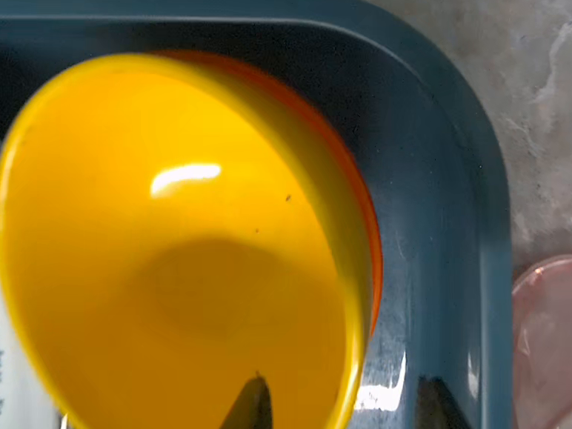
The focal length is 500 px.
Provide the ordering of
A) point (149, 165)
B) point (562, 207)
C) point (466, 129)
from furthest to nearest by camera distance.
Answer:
point (562, 207)
point (149, 165)
point (466, 129)

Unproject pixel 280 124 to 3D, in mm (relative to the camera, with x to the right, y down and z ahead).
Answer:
(-1, -19, 107)

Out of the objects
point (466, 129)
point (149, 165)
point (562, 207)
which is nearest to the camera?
point (466, 129)

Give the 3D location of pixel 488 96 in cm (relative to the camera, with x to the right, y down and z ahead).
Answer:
(7.4, -4.0, 17.0)

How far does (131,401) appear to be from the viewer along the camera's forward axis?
16.3 cm

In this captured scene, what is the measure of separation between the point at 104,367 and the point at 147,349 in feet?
0.041

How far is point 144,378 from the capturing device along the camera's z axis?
164mm

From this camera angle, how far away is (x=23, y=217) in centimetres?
14.7

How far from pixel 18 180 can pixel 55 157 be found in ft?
0.035

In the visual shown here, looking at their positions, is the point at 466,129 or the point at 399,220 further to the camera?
the point at 399,220

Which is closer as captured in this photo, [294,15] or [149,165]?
[294,15]

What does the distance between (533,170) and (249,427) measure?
0.455 ft

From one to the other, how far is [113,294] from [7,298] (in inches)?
1.07

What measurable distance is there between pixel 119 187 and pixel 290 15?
0.240 feet

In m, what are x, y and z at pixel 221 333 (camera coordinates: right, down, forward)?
(-0.018, 0.032, 0.162)

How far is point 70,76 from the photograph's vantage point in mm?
123

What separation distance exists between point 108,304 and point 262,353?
0.048 meters

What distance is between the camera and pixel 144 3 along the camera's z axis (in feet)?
0.375

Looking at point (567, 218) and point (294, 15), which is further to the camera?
point (567, 218)

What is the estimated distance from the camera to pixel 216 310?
162 millimetres

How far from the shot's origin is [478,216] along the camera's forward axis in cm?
11.1

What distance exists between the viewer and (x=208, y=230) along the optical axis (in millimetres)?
155

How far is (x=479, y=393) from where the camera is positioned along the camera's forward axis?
0.127 m
